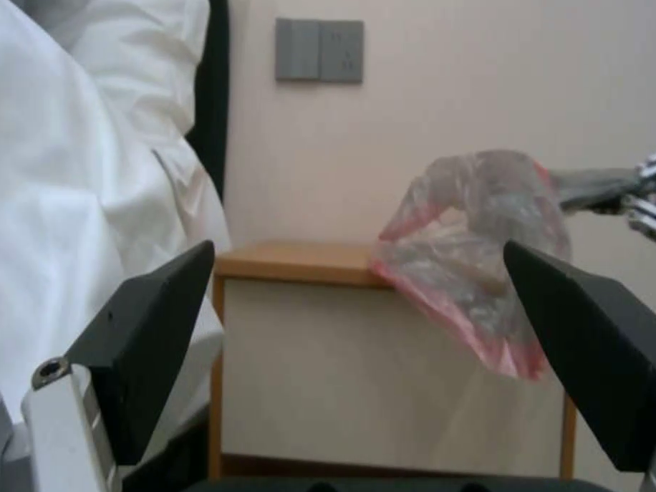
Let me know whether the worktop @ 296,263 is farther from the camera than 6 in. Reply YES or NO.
YES
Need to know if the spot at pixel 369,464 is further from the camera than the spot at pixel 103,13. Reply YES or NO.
NO
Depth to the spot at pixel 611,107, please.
about 25 in
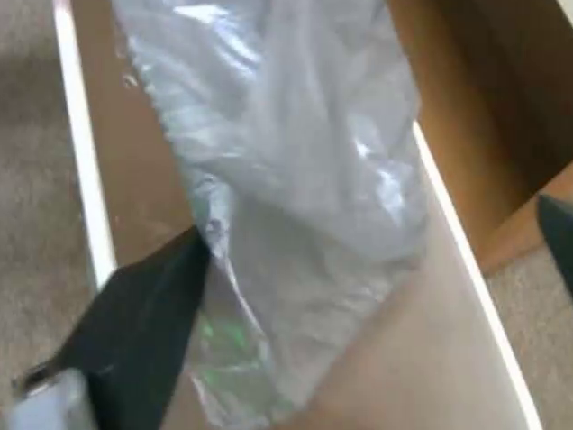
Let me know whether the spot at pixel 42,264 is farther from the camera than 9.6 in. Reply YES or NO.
YES
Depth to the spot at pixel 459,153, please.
about 21 in
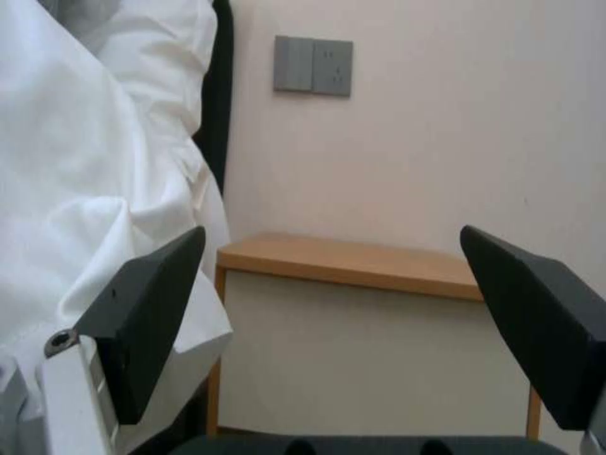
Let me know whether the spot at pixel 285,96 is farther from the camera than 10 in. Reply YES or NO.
YES
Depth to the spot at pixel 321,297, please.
about 14 in
